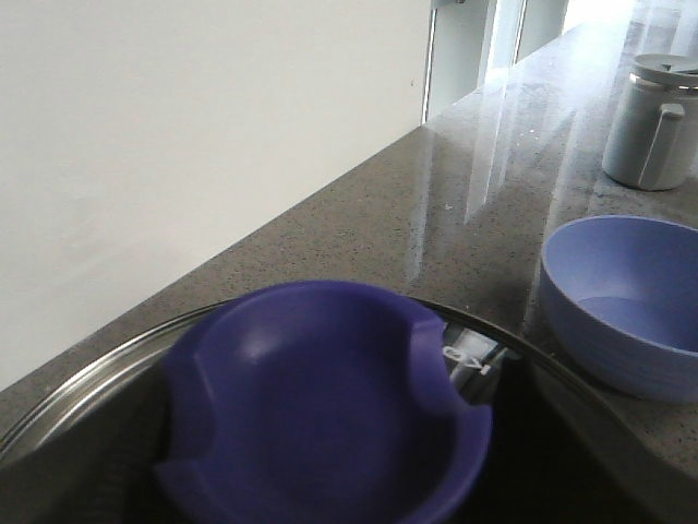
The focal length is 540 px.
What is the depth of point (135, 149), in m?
0.362
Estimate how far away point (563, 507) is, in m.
0.086
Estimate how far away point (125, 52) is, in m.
0.334
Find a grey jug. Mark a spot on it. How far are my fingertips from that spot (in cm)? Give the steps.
Where the fingertips would meet: pixel (348, 392), depth ≈ 11.6 cm
Grey jug: pixel (652, 121), depth ≈ 54.2 cm
Ahead = object depth - fingertip depth = 54.2 - 11.6 = 42.6 cm
Right of the fingertips ≈ 30.3 cm
Down from the fingertips ≈ -15.1 cm
Straight-line distance = sqrt(ahead^2 + right^2 + down^2) = sqrt(42.6^2 + 30.3^2 + (-15.1)^2) = 54.4 cm
